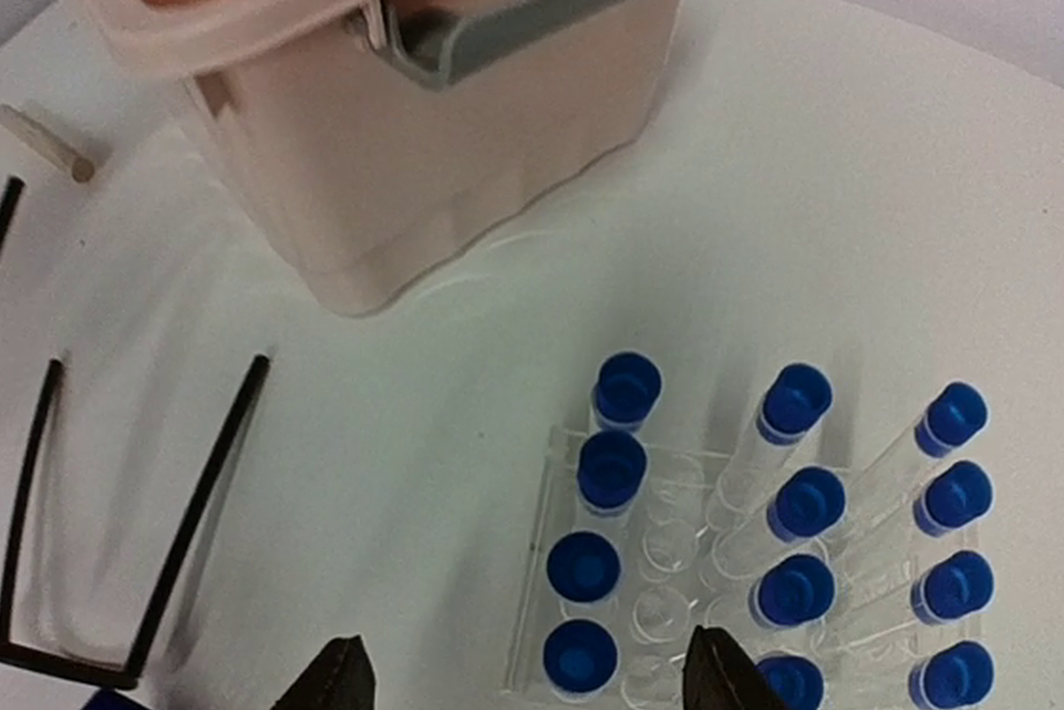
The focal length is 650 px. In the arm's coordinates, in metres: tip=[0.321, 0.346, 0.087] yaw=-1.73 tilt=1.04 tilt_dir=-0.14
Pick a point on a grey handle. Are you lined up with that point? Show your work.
Grey handle: at (421, 44)
Spot straight below the gripper: (535, 690)
Error right in the image ≈ -0.022 m
Error up in the image ≈ 0.129 m
Image right, in the arm's axes = (cos(yaw), sin(yaw)) = (cos(-1.73), sin(-1.73)) = (-0.159, -0.987)
Image up, in the arm's axes = (-sin(yaw), cos(yaw)) = (0.987, -0.159)
Move = error right × image right + error up × image up = -0.022 × (-0.159, -0.987) + 0.129 × (0.987, -0.159) = (0.131, 0.001) m
New position = tip + move = (0.321, 0.346) + (0.131, 0.001) = (0.452, 0.347) m
Distance to move = √(0.131² + 0.001²) = 0.131 m
Lined up (within 0.02 m)? 0.131 ≥ 0.02, so no
